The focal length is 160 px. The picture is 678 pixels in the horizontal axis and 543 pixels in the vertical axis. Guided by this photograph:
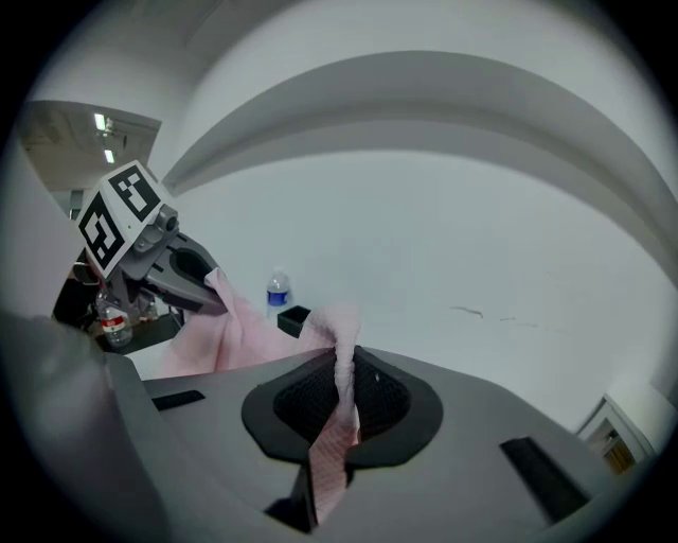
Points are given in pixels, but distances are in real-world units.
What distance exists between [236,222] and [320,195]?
40.4 cm

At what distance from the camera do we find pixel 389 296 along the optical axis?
0.368 m

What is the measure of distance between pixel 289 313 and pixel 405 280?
1.027ft

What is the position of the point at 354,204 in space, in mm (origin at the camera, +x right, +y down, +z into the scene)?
(20, -163, 370)

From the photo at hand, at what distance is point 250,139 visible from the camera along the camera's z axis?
0.479 meters

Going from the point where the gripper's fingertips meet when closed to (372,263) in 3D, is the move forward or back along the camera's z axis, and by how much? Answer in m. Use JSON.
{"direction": "forward", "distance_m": 0.268}

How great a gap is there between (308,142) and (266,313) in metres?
0.588

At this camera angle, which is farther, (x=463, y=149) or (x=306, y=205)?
(x=306, y=205)

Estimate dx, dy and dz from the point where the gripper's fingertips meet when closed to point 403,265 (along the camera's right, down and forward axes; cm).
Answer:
(13.5, -6.6, 24.1)

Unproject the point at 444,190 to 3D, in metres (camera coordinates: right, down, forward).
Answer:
(0.210, -0.173, 0.289)

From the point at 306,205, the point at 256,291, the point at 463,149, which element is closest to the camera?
the point at 463,149

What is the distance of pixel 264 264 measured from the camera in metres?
0.517

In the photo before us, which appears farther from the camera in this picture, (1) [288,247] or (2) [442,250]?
(1) [288,247]

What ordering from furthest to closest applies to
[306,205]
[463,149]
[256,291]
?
[256,291]
[306,205]
[463,149]

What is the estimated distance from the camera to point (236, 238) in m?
0.568

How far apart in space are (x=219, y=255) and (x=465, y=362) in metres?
0.997

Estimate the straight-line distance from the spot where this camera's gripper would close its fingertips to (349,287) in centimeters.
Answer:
30.1

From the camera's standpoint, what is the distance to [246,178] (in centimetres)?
51.2

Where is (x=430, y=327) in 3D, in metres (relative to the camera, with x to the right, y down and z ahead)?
(0.197, 0.130, 0.337)

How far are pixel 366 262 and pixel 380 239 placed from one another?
65 mm

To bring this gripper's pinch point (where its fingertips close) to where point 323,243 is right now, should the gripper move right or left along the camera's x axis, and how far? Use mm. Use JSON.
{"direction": "left", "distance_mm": 52}

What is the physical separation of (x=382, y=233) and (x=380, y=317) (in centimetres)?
20.2

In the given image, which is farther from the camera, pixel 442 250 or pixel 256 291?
pixel 256 291

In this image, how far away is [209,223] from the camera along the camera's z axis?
66.6 centimetres

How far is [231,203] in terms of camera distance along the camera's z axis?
1.852 ft

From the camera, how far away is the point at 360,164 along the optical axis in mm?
348

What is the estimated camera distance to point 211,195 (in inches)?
25.21
